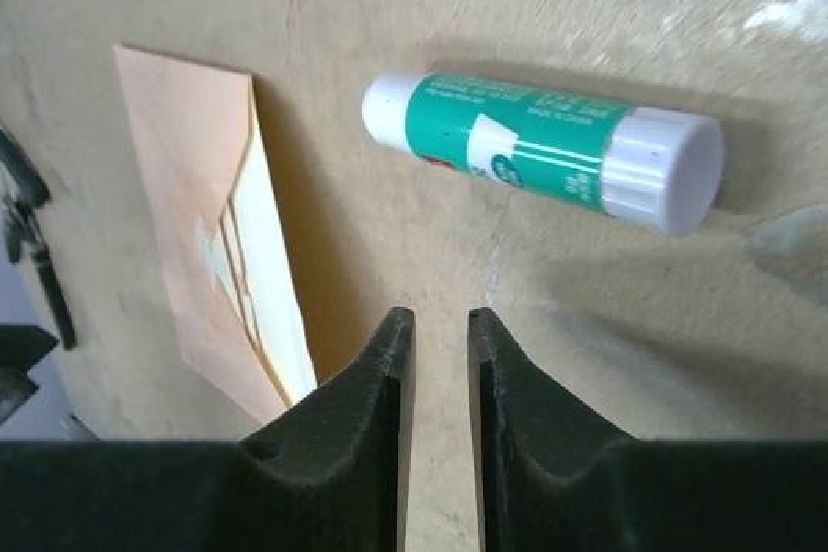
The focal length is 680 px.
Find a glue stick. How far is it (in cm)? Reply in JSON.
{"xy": [618, 157], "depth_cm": 10.7}
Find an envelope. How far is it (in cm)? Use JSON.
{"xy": [188, 99], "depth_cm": 25.1}
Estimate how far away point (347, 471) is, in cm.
6.3
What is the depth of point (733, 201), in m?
0.116
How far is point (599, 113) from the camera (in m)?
0.113
